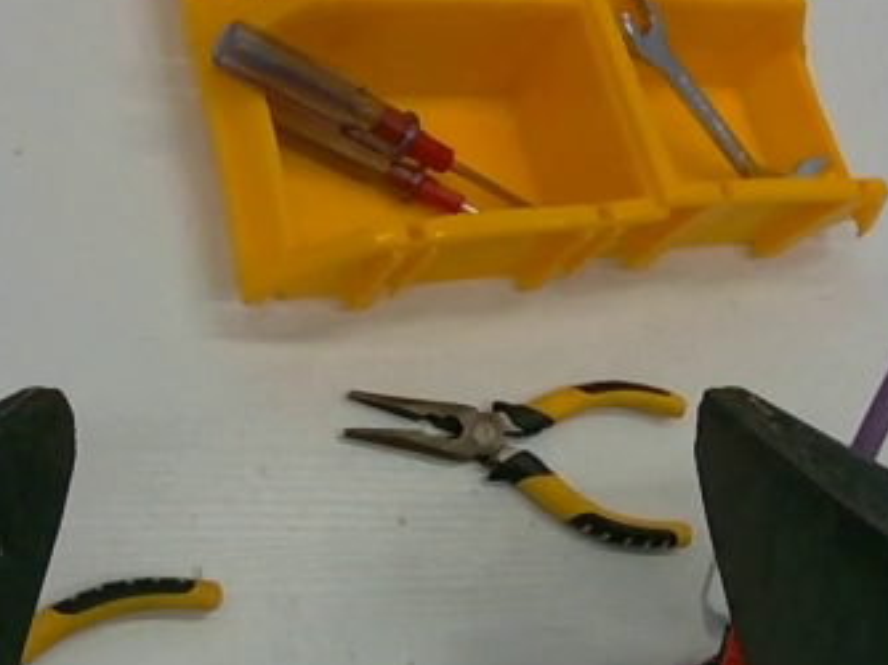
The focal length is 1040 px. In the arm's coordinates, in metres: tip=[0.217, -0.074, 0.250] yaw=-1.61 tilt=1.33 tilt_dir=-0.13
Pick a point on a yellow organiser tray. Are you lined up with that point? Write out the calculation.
Yellow organiser tray: at (482, 25)
Spot straight below the gripper: (161, 623)
Gap right in the image ≈ 0.109 m
Gap up in the image ≈ 0.255 m
Image right, in the arm's axes = (cos(yaw), sin(yaw)) = (cos(-1.61), sin(-1.61)) = (-0.039, -0.999)
Image up, in the arm's axes = (-sin(yaw), cos(yaw)) = (0.999, -0.039)
Move = gap right × image right + gap up × image up = 0.109 × (-0.039, -0.999) + 0.255 × (0.999, -0.039) = (0.250, -0.119) m
Target = tip + move = (0.217, -0.074) + (0.250, -0.119) = (0.467, -0.193) m
Length of the move = √(0.250² + (-0.119)²) = 0.277 m
Lined up (within 0.02 m)? 0.277 ≥ 0.02, so no
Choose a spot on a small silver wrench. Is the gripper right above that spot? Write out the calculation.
Small silver wrench: at (642, 27)
Spot straight below the gripper: (161, 623)
Gap right in the image ≈ 0.184 m
Gap up in the image ≈ 0.263 m
Image right, in the arm's axes = (cos(yaw), sin(yaw)) = (cos(-1.61), sin(-1.61)) = (-0.039, -0.999)
Image up, in the arm's axes = (-sin(yaw), cos(yaw)) = (0.999, -0.039)
Move = gap right × image right + gap up × image up = 0.184 × (-0.039, -0.999) + 0.263 × (0.999, -0.039) = (0.256, -0.194) m
Target = tip + move = (0.217, -0.074) + (0.256, -0.194) = (0.473, -0.268) m
Length of the move = √(0.256² + (-0.194)²) = 0.321 m
Lined up (within 0.02 m)? 0.321 ≥ 0.02, so no
